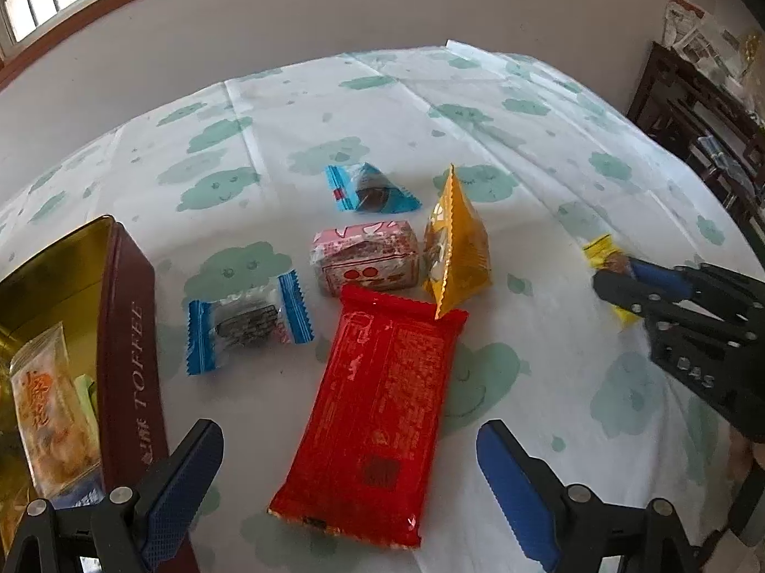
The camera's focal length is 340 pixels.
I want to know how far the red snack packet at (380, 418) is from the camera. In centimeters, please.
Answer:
Depth: 13.4 centimeters.
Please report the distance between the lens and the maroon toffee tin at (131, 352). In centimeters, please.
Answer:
It's about 13.7 centimeters away.
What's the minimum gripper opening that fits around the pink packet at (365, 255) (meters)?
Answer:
I'd put it at 0.032 meters.
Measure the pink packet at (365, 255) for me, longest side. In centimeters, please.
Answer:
I make the pink packet at (365, 255) about 4.9 centimeters.
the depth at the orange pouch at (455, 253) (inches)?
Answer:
5.6 inches or so.
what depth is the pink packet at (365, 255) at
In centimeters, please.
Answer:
The camera is 15.1 centimeters from the pink packet at (365, 255).
